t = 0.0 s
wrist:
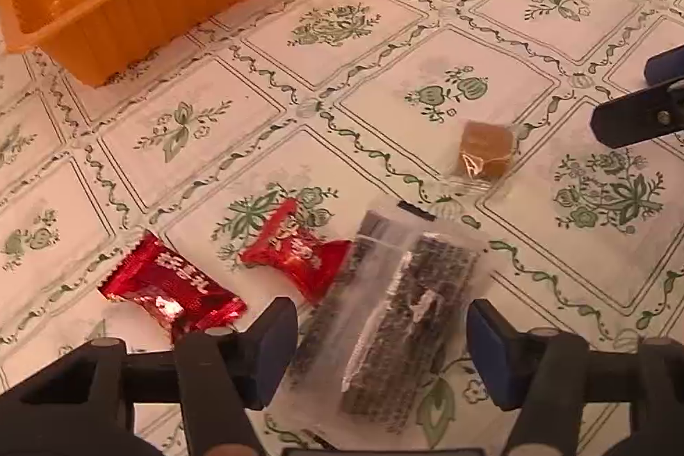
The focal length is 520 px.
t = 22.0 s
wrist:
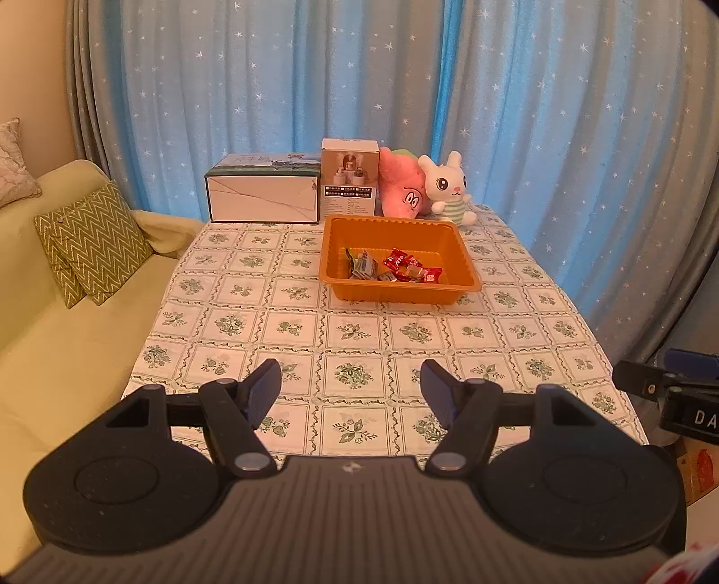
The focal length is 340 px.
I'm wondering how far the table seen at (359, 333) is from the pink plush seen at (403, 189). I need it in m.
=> About 0.414 meters.
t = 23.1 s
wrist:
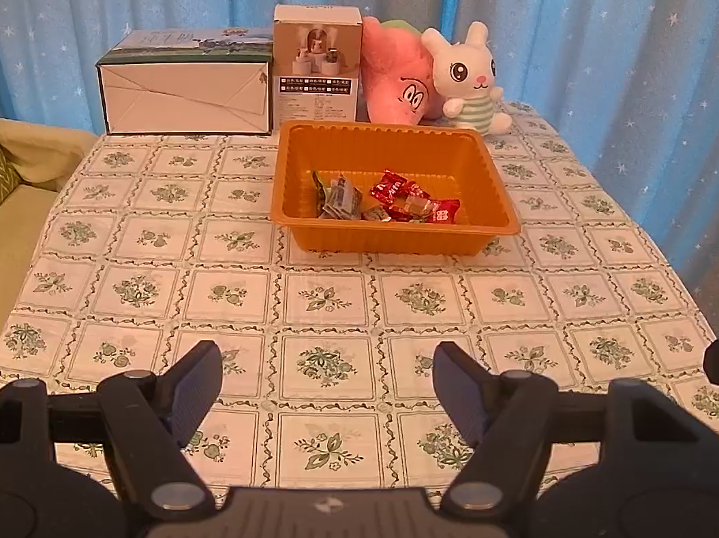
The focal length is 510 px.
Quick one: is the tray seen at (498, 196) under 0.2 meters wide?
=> No.
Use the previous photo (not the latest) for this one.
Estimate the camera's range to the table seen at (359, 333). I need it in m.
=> About 0.531 meters.
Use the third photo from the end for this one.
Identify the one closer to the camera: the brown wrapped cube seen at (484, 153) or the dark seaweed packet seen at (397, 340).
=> The dark seaweed packet.
